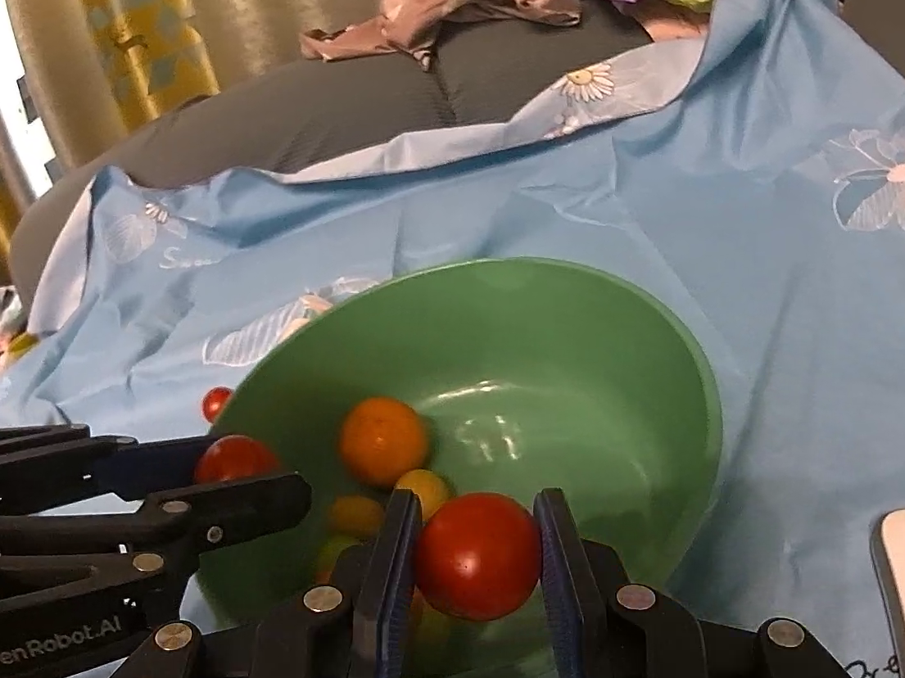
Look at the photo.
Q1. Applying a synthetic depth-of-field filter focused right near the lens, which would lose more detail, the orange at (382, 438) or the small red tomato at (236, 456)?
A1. the orange

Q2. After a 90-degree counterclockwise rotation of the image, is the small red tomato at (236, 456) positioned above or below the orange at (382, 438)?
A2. below

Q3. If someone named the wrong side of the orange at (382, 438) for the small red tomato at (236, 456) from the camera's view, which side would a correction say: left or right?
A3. left

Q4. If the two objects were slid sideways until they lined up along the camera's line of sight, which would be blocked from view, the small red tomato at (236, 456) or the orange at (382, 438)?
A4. the orange

